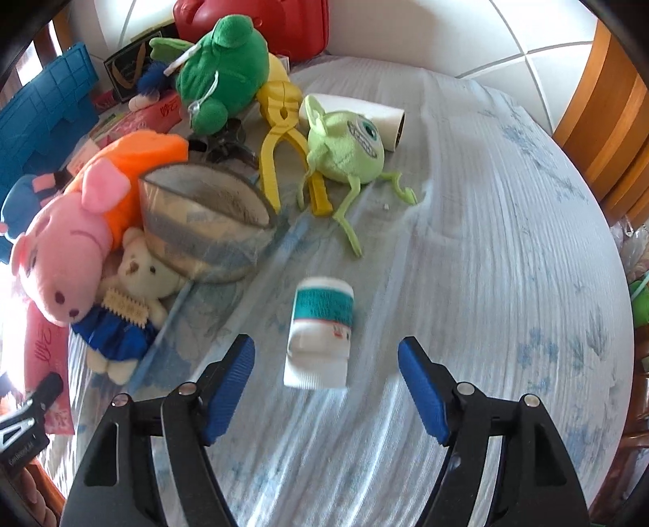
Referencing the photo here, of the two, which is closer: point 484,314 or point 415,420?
point 415,420

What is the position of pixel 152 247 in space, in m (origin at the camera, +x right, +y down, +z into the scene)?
(-0.113, -0.018, 0.135)

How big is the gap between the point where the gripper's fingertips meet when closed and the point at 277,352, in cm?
3.7

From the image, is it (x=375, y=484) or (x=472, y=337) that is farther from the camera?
(x=472, y=337)

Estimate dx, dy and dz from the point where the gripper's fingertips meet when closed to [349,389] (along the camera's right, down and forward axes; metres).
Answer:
(0.014, 0.032, 0.008)

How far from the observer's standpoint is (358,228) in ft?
0.59

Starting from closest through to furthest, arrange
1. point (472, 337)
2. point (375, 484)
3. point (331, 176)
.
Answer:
point (375, 484) → point (472, 337) → point (331, 176)

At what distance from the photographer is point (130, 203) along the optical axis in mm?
143

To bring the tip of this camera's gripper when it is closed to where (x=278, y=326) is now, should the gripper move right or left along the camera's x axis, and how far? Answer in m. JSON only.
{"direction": "left", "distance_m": 0.030}

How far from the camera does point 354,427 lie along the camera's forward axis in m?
0.13

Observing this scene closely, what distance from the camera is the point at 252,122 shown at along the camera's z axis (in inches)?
9.91

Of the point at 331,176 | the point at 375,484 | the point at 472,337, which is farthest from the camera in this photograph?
the point at 331,176

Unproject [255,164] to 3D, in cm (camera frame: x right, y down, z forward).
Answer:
(-6.5, -10.4, 21.3)

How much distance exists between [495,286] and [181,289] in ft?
0.79

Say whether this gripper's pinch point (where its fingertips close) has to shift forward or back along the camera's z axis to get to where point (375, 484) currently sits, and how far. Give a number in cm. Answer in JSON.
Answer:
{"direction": "back", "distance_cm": 2.0}

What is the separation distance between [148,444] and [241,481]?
9.1cm

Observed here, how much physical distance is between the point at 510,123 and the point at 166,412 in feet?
1.73

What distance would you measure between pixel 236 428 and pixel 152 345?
0.08 metres

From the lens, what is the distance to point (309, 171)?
0.18 meters

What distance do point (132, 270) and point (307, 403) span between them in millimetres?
136

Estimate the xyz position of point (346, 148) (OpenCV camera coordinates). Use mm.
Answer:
(16, -87, 157)

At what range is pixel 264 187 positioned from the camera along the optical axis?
0.17 metres

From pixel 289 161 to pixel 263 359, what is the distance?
0.574 ft

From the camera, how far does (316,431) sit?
0.415ft

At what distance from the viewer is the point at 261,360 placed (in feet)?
0.48

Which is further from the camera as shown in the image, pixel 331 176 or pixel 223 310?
pixel 331 176

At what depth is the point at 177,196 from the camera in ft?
0.42
